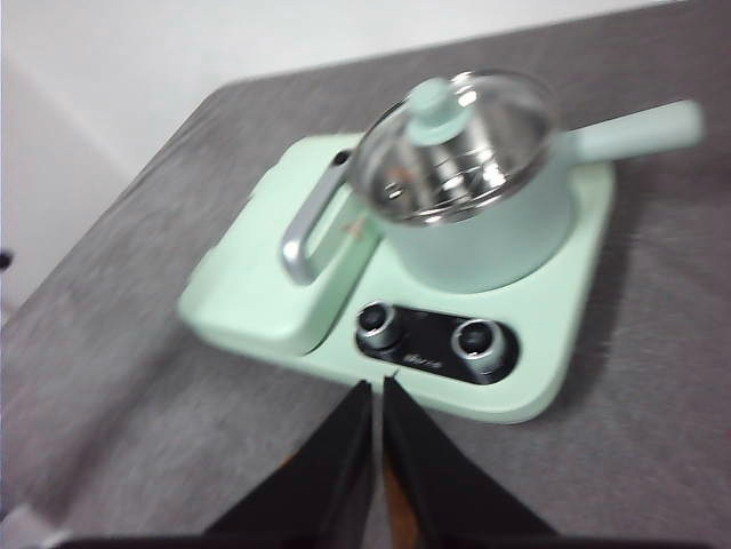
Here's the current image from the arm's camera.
How far off is the lid at pixel (457, 143) from the hand's fingertips (cm)? Answer: 29.9cm
Is the steamer at pixel (491, 235) right of the gripper or left of it? Answer: right
Depth reading at the steamer at pixel (491, 235) (cm)? Answer: 34.7cm
